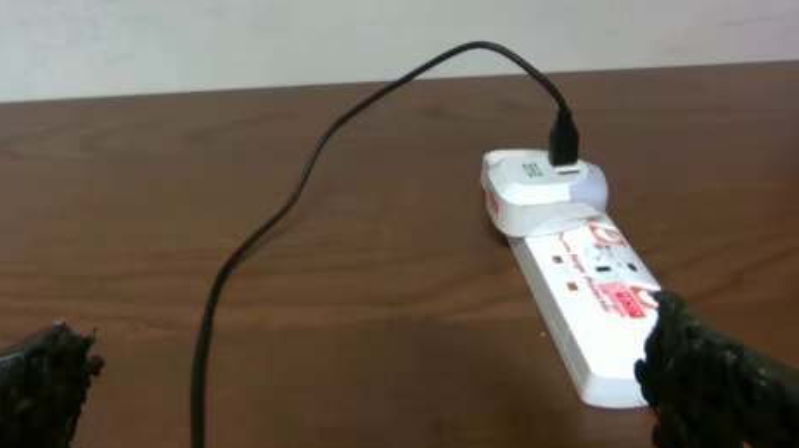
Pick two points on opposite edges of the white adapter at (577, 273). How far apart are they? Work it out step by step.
Physical size ≈ 6.5 cm
Edges: (534, 295), (630, 247)
Size in the image = √((630 − 534)² + (295 − 247)²) = 107 px
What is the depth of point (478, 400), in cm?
27.5
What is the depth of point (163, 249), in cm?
39.0
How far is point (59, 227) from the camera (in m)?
0.419
